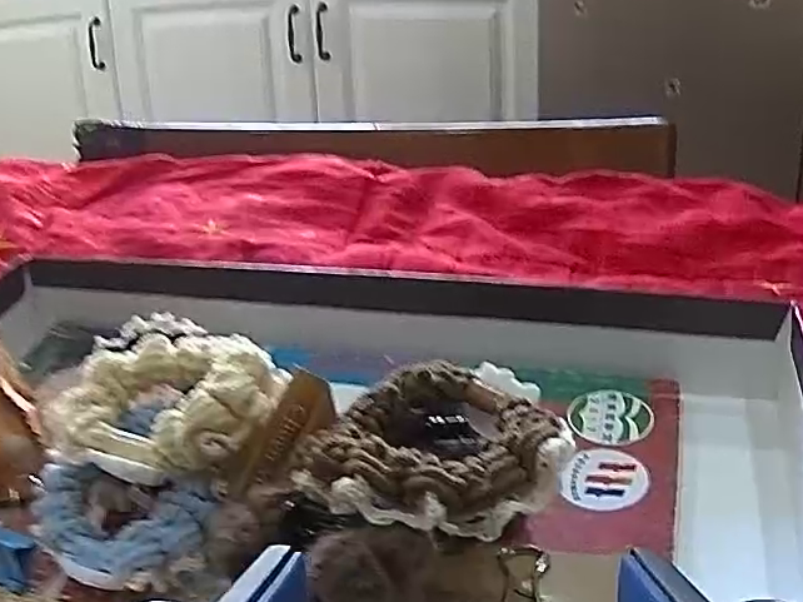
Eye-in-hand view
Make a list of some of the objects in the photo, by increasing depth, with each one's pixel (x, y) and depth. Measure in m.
- brown hair scrunchie: [393, 456], 0.218 m
- blue hair scrunchie: [174, 527], 0.242 m
- cream hair scrunchie: [229, 384], 0.246 m
- wooden chair: [637, 145], 0.589 m

